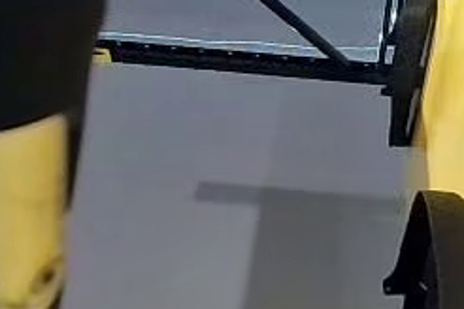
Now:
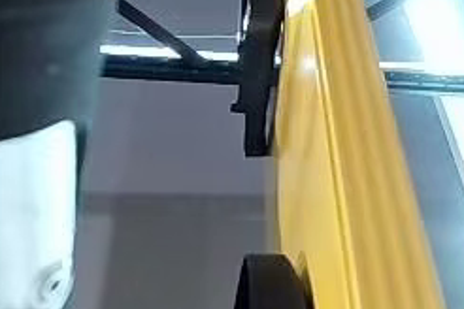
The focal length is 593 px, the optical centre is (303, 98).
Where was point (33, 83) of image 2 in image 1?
on the gripper
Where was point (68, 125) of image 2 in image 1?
on the gripper
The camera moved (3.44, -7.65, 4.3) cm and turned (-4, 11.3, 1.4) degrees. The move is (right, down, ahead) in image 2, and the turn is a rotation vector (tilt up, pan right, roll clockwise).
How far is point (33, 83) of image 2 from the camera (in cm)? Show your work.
In image 1: it moves with the camera, so can't triangulate
Depth by eye ~ 6.5 cm
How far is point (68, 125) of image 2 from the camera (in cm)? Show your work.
In image 1: it moves with the camera, so can't triangulate
Depth by eye ~ 7.3 cm
